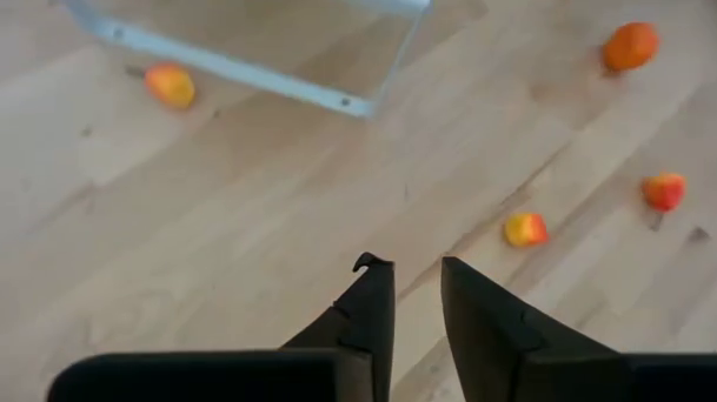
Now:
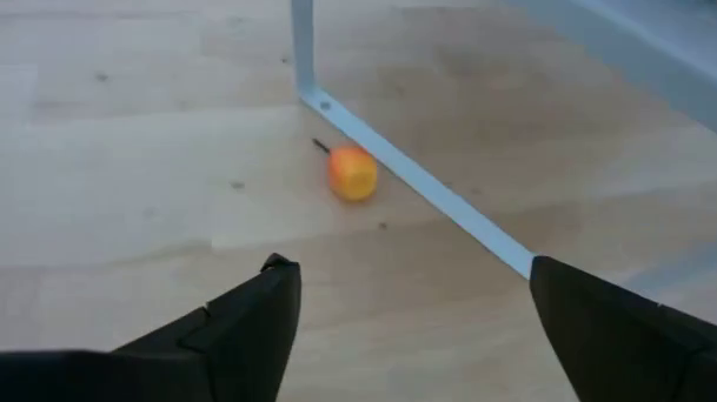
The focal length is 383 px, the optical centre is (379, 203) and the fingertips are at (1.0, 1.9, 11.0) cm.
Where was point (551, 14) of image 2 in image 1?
out of view
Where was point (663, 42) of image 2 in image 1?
out of view
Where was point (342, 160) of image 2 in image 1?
[158, 80]
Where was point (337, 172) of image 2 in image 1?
[159, 90]
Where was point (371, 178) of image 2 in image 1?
[188, 84]
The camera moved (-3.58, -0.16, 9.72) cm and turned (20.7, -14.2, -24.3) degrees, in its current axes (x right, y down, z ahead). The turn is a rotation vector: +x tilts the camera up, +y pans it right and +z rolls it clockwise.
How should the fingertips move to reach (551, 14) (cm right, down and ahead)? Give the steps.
Same point in image 1: out of view, so can't triangulate
Depth ≈ 11.0 cm
Right of the camera = (x - centre x) × depth / focal length = (551 - 379) × 11.0 / 383 = 4.9 cm
Down from the camera = (y - centre y) × depth / focal length = (14 - 203) × 11.0 / 383 = -5.4 cm
From the fingertips = (right, down, depth) - fingertips = (4.9, -5.4, 11.0) - (1.0, 1.9, 11.0) = (3.9, -7.3, 0.0) cm
Between the fingers? no
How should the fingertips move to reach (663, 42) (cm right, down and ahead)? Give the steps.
Same point in image 1: out of view, so can't triangulate
Depth ≈ 10.0 cm
Right of the camera = (x - centre x) × depth / focal length = (663 - 379) × 10.0 / 383 = 7.4 cm
Down from the camera = (y - centre y) × depth / focal length = (42 - 203) × 10.0 / 383 = -4.2 cm
From the fingertips = (right, down, depth) - fingertips = (7.4, -4.2, 10.0) - (1.0, 1.9, 11.0) = (6.4, -6.1, -1.0) cm
Between the fingers? no
